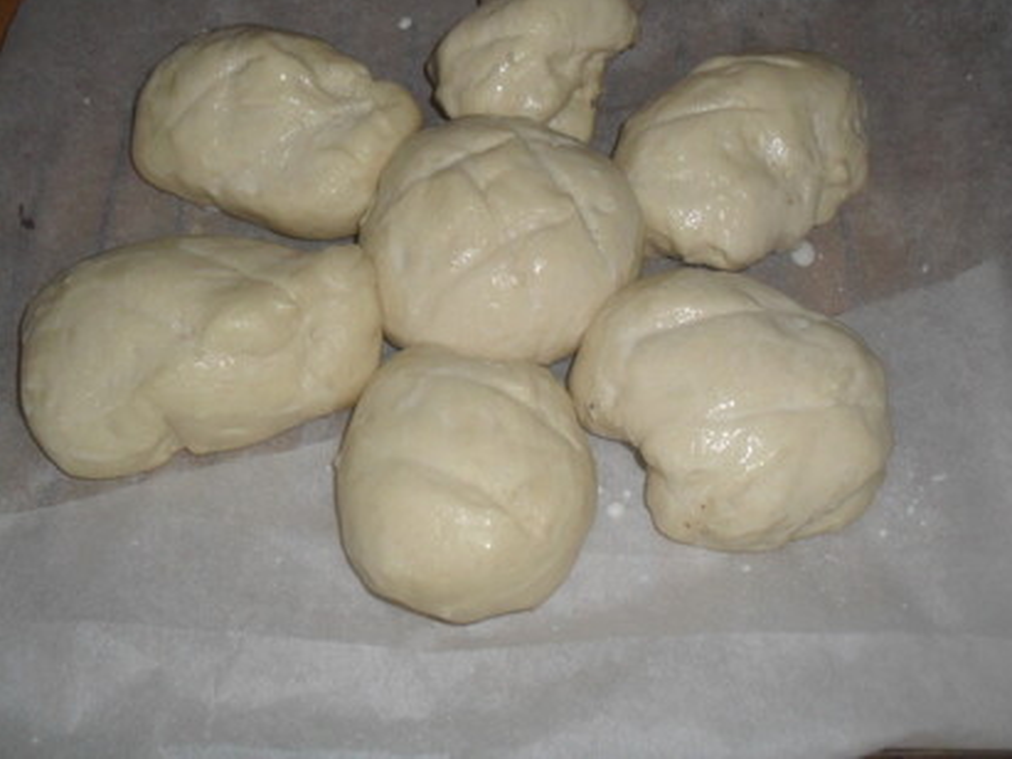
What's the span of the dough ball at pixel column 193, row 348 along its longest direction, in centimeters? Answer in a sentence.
The longest visible dimension of the dough ball at pixel column 193, row 348 is 11.7 cm.
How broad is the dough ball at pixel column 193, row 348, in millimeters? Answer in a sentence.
The dough ball at pixel column 193, row 348 measures 69 mm across.
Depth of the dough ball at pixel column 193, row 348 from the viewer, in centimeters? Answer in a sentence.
The dough ball at pixel column 193, row 348 appears at a camera distance of 52.0 cm.
